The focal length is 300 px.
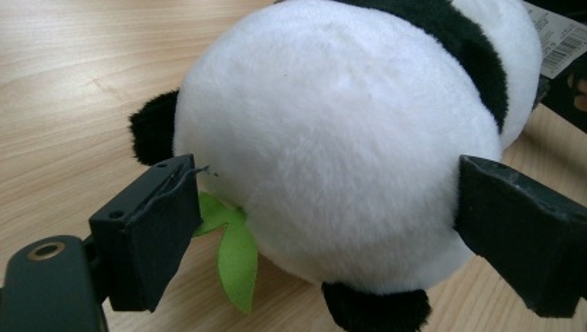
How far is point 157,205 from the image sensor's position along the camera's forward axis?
0.07 m

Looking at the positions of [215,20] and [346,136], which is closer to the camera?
[346,136]

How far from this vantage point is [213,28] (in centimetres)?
28.4

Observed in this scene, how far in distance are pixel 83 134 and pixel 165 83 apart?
0.223 ft

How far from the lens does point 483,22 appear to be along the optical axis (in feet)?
0.46

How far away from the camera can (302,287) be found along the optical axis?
15.5cm

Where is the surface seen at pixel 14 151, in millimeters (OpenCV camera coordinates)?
(-142, -8, 152)

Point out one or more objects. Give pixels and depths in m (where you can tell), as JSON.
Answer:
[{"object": "green felt leaf", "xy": [231, 249]}, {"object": "black-and-white plush panda", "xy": [346, 130], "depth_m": 0.099}]

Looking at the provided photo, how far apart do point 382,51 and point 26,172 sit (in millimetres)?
175

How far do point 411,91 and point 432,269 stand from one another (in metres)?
0.06

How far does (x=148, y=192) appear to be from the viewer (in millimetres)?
71

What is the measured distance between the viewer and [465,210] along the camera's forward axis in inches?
3.48

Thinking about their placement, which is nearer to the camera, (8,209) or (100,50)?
(8,209)

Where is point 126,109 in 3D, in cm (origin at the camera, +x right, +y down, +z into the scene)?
(-10.7, -3.6, 19.1)

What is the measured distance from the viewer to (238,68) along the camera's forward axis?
4.33 inches

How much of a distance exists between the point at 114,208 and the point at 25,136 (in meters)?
0.14

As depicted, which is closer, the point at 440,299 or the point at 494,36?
the point at 494,36

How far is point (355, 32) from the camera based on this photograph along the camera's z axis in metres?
0.11
